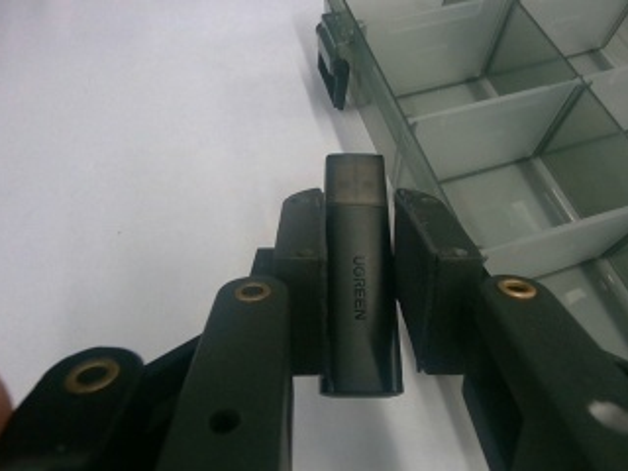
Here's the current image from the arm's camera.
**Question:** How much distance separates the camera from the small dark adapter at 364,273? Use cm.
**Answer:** 9.9 cm

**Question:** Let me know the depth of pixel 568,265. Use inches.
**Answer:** 5.8 in

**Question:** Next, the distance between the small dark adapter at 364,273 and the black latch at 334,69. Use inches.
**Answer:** 4.1 in

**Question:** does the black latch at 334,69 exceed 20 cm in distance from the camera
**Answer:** No

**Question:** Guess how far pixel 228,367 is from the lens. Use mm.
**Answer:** 58 mm

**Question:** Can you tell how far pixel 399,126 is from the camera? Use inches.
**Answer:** 5.4 in

